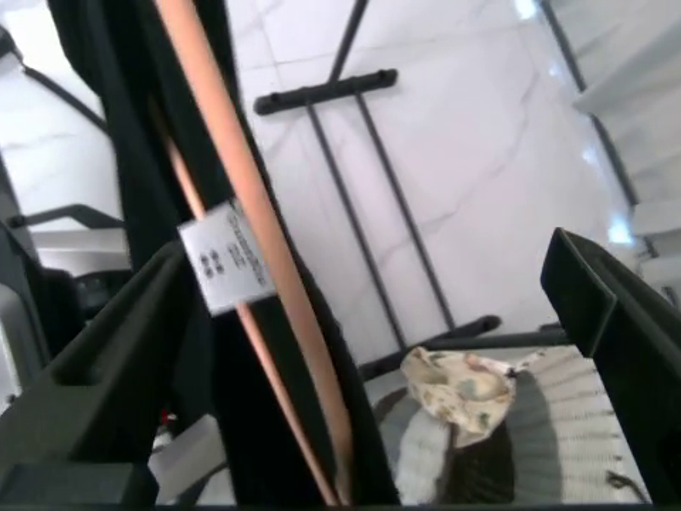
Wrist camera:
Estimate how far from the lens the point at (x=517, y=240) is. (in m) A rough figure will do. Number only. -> 1.3
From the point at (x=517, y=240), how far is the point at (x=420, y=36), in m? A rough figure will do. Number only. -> 0.7
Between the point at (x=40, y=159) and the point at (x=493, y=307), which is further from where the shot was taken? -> point at (x=493, y=307)
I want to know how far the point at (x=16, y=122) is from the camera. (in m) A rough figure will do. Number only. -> 1.0
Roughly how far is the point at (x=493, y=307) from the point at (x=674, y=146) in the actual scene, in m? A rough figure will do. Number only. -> 0.7
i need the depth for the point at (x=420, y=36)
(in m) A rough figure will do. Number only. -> 1.3
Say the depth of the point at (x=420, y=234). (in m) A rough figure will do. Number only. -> 1.2
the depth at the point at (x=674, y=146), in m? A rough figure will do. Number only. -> 1.2
